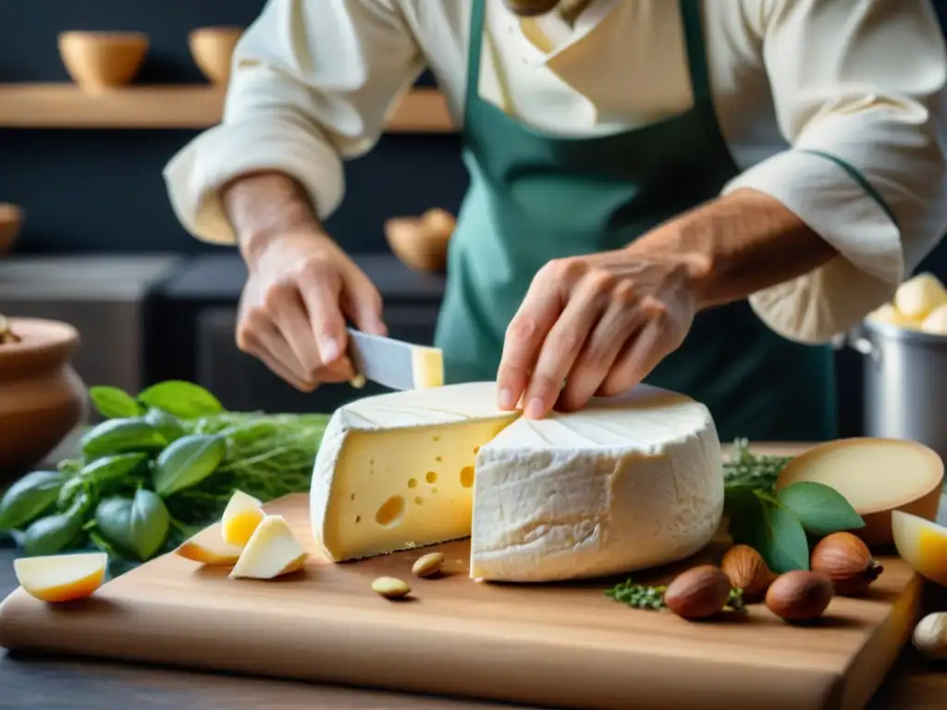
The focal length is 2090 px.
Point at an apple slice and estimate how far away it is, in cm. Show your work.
Position in the image: (62, 575)
Edge pixels: (16, 579), (104, 572)
Span in the image = sqrt((104 - 16)**2 + (579 - 572)**2) = 88 px
True span ~ 5.7 cm
Distance = focal length * true span / span in the image = 2090 * 5.7 / 88 = 135.4 cm
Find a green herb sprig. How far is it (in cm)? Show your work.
Position in the image: (657, 596)
Edge pixels: (605, 593), (745, 604)
Span in the image = sqrt((745 - 605)**2 + (604 - 593)**2) = 140 px
True span ~ 8.9 cm
Distance = focal length * true span / span in the image = 2090 * 8.9 / 140 = 132.9 cm
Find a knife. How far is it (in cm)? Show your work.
Position in the image: (395, 361)
Edge pixels: (349, 349), (443, 375)
Span in the image = sqrt((443 - 349)**2 + (375 - 349)**2) = 98 px
True span ~ 7.5 cm
Distance = focal length * true span / span in the image = 2090 * 7.5 / 98 = 159.9 cm
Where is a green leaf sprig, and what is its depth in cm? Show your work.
Position in the image: (791, 521)
Edge pixels: (731, 537), (853, 508)
Span in the image = sqrt((853 - 731)**2 + (537 - 508)**2) = 125 px
True span ~ 8.3 cm
Distance = focal length * true span / span in the image = 2090 * 8.3 / 125 = 138.8 cm
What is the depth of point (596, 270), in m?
1.479
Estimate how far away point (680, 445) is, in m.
1.402
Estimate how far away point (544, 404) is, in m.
1.454
